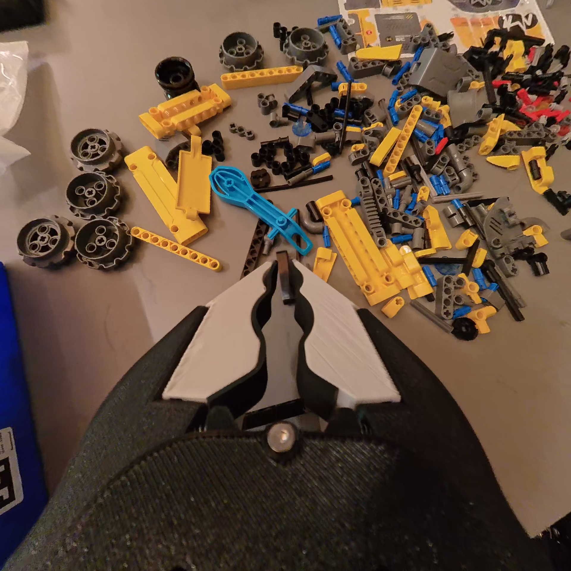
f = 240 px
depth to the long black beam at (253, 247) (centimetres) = 17.7
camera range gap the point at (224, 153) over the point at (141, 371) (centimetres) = 12.5
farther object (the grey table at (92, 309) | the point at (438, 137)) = point at (438, 137)
